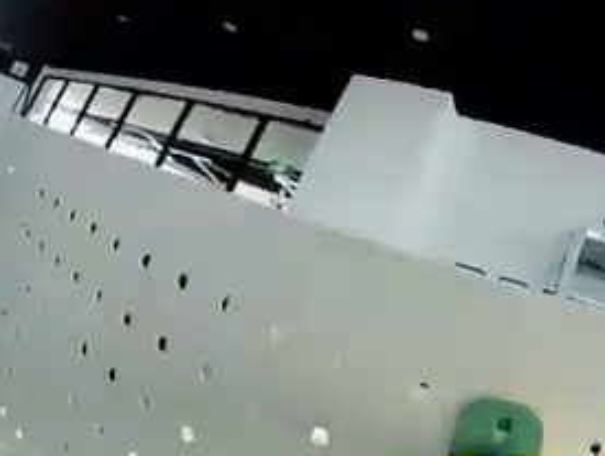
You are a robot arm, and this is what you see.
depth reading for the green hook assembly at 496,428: 4.3 inches.
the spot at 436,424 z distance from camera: 4.7 inches.
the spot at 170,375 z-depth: 6.7 inches.
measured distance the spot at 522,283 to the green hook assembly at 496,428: 101.2 inches.
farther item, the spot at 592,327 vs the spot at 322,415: The spot at 322,415.
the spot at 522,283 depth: 93.8 inches.
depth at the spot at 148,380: 6.9 inches.
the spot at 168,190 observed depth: 7.9 inches.
